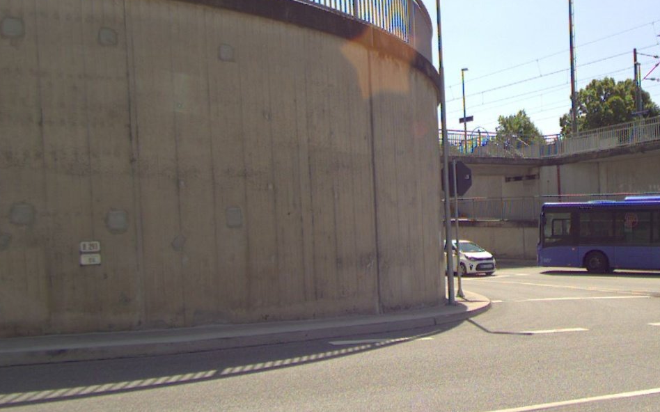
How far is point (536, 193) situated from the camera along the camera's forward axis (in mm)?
38795

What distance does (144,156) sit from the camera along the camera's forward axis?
30.9ft

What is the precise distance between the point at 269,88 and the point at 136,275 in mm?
3285

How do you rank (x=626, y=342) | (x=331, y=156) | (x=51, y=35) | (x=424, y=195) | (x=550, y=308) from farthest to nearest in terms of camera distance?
(x=424, y=195), (x=550, y=308), (x=331, y=156), (x=51, y=35), (x=626, y=342)

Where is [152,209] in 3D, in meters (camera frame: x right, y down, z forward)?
(-2.27, 0.06, 9.44)

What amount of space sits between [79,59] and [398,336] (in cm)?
521

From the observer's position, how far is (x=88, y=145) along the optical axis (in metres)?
9.13

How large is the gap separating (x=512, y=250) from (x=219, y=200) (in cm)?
3031

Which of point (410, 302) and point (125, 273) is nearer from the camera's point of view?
point (125, 273)

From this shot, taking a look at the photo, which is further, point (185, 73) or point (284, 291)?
point (284, 291)

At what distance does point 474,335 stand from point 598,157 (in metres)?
31.2

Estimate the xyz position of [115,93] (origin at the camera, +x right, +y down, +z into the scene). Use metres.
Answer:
(-2.68, -1.36, 9.27)

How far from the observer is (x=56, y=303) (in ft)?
29.2

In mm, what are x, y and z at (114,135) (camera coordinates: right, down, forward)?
(-2691, -854, 9255)

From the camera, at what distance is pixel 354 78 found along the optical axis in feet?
39.5

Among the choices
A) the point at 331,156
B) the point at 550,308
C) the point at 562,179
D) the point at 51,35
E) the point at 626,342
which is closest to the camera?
the point at 626,342

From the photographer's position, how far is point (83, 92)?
360 inches

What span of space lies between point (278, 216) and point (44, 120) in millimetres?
3318

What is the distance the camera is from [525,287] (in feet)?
62.6

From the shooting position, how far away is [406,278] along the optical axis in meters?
13.3

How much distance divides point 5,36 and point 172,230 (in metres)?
2.89

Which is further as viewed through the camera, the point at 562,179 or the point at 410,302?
the point at 562,179

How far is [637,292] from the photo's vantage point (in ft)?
53.4
